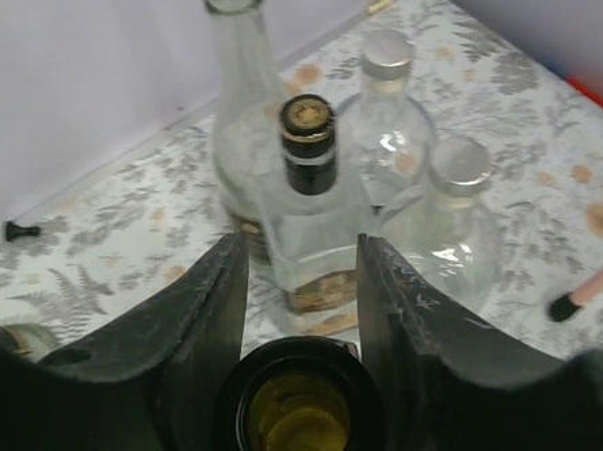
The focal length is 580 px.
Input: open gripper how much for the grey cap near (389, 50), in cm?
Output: The physical width of the grey cap near (389, 50) comes out to 3 cm.
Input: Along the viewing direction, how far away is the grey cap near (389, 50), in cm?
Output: From the viewpoint of this photo, the grey cap near (389, 50) is 36 cm away.
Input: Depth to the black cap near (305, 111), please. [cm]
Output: From the lens, the black cap near (305, 111) is about 28 cm away.
